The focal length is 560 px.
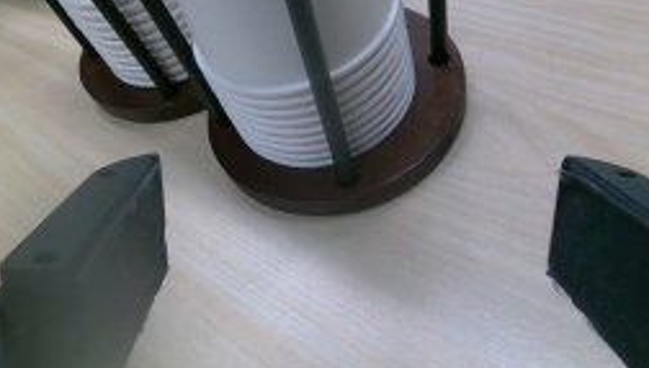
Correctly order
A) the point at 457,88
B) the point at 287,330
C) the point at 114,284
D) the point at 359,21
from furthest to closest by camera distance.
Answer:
the point at 457,88
the point at 287,330
the point at 359,21
the point at 114,284

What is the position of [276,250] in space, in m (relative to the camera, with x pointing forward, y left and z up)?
(0.208, 0.018, -0.025)

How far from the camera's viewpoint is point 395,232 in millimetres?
200

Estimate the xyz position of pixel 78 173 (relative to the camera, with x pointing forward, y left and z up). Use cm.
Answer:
(25.7, 11.5, 0.5)

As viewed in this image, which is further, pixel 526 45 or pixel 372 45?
pixel 526 45

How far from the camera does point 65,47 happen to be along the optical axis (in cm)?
31.7

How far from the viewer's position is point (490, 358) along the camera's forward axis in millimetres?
171

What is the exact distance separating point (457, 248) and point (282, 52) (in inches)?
3.46

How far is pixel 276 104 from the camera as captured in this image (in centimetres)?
18.0

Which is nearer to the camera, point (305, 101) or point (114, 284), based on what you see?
point (114, 284)

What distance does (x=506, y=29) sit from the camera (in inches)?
9.42

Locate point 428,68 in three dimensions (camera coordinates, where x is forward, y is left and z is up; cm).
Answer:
(22.3, -4.1, 4.6)

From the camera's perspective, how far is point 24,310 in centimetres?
6.6

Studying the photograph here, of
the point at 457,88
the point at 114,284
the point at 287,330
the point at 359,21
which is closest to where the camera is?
the point at 114,284

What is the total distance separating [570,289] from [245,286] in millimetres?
130

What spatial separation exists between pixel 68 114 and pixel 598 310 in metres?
0.27

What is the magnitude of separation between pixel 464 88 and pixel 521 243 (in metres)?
0.06

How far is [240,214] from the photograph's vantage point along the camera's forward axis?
221 millimetres

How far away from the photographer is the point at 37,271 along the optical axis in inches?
2.56

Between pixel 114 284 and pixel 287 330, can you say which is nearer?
pixel 114 284

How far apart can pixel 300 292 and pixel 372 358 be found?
3.4cm

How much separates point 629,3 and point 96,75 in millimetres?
247

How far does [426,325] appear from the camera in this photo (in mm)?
181
